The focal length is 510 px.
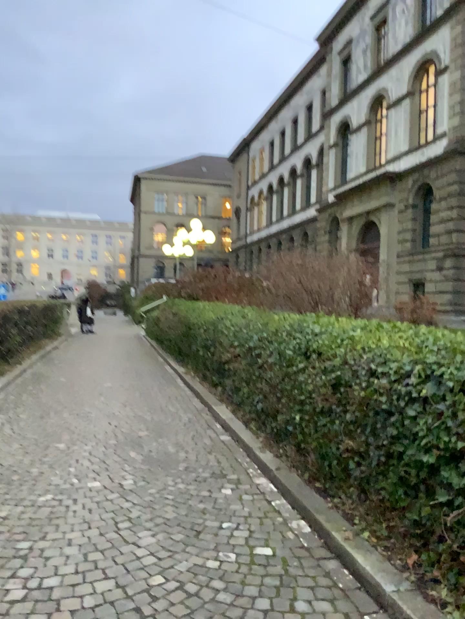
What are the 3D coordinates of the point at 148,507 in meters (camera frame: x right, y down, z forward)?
(-0.57, 1.39, 3.48)

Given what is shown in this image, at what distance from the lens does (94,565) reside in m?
2.75

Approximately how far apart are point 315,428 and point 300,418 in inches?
12.8

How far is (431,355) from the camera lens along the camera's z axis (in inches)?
121

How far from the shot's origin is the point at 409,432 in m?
2.90

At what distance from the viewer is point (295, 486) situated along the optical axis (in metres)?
3.76

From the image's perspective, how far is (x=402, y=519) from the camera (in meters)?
2.88

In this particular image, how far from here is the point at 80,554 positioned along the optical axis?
9.43 feet

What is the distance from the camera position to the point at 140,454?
15.2 ft

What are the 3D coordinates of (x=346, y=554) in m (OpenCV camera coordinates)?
(0.64, 1.40, 2.85)

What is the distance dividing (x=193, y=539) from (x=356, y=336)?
1.95 metres

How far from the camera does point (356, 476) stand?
338 cm

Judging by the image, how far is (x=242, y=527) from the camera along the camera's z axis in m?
3.21

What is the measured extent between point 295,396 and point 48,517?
2180 millimetres

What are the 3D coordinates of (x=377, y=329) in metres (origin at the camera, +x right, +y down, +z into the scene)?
(1.18, 0.21, 4.13)

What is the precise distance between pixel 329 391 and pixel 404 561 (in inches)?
56.8
